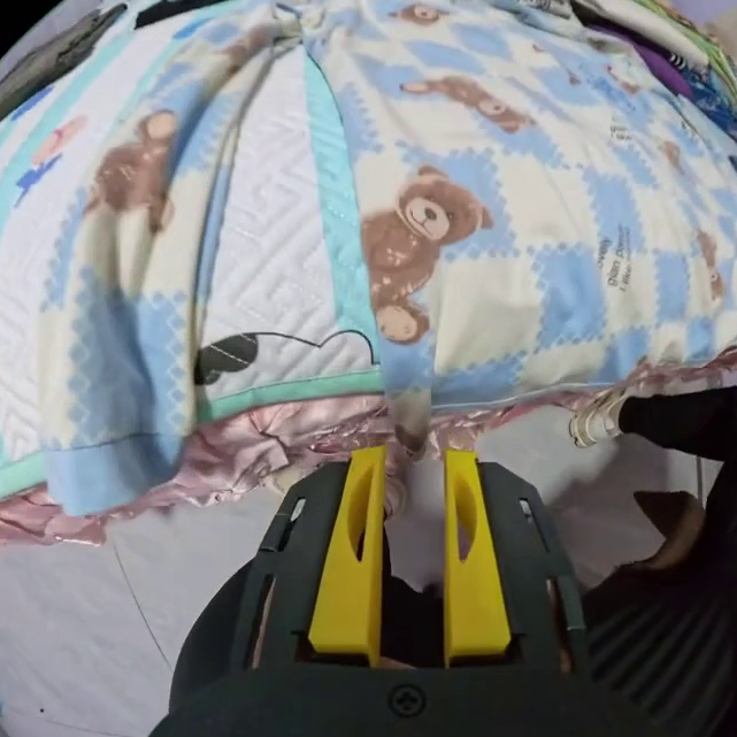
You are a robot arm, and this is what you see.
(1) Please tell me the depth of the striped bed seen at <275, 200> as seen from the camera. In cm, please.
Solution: Around 17.8 cm.
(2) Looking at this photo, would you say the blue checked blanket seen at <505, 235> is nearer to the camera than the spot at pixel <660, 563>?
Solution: Yes.
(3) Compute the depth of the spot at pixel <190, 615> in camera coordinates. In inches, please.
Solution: Around 25.6 in.
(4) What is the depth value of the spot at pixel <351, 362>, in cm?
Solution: Around 19.7 cm.
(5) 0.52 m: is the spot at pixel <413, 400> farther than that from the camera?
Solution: No.
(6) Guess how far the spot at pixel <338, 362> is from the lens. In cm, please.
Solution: Around 19.5 cm.
